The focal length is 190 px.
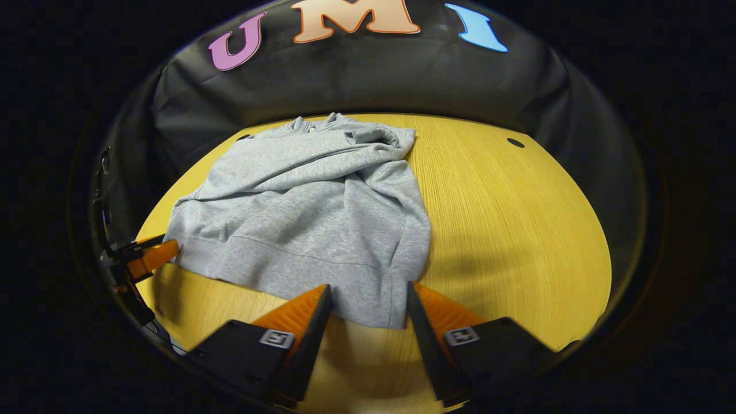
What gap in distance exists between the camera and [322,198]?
214mm

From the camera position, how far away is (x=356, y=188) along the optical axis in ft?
0.706

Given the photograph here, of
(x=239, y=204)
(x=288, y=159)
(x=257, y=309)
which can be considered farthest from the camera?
(x=288, y=159)

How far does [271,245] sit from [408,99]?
0.544 metres

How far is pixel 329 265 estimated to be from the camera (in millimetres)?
159

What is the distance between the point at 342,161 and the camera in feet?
0.719

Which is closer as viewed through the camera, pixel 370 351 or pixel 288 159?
pixel 370 351

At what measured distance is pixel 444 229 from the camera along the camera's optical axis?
184 millimetres

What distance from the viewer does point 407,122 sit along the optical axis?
0.421 meters

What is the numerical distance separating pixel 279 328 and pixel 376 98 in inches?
23.55

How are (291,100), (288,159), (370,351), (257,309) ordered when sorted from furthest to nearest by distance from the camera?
(291,100) > (288,159) > (257,309) > (370,351)

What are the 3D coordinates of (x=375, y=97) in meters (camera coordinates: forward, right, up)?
(0.451, 0.020, 0.386)

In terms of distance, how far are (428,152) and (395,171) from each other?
0.122 metres

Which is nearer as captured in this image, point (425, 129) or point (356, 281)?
point (356, 281)

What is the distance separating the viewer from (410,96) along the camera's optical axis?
435 mm

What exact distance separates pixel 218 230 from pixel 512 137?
2.390ft

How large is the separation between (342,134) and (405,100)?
295mm

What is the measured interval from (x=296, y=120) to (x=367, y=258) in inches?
17.83

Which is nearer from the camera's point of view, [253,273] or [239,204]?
[253,273]

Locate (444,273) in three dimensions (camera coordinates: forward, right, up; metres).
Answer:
(0.148, 0.069, -0.063)

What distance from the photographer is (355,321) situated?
0.122 meters

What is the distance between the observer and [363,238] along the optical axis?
0.170 metres

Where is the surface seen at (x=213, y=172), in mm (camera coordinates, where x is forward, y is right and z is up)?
(232, -274, 78)
